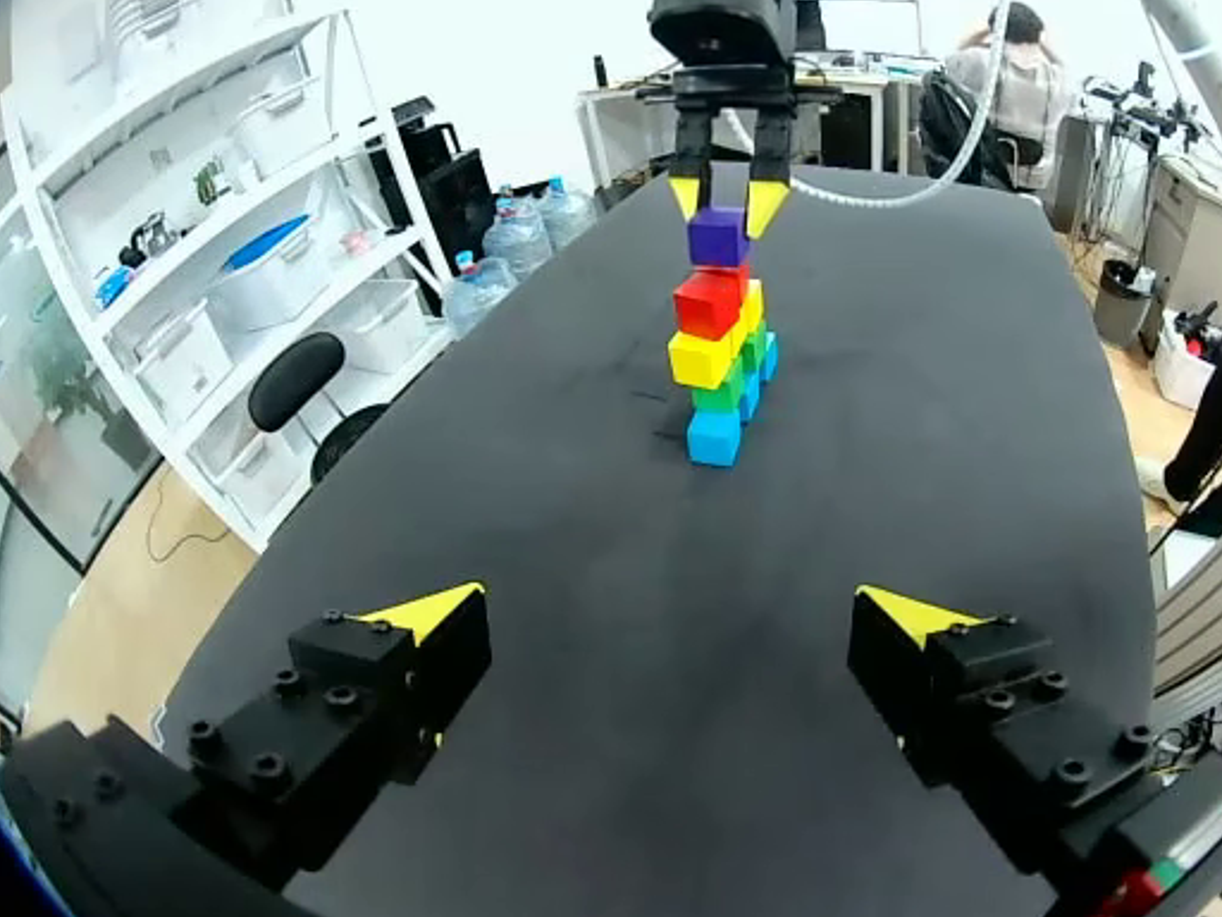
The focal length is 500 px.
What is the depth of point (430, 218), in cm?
160.0
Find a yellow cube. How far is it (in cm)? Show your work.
Pixel: (700, 361)
Endpoints: (672, 361), (734, 358)
Span in the image = sqrt((734 - 672)**2 + (361 - 358)**2) = 62 px
Actual span ~ 4.0 cm
Depth = focal length * actual span / span in the image = 500 * 4.0 / 62 = 32.3 cm
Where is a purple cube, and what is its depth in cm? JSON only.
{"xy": [717, 232], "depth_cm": 28.6}
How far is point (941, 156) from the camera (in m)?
1.084
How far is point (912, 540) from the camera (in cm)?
28.4
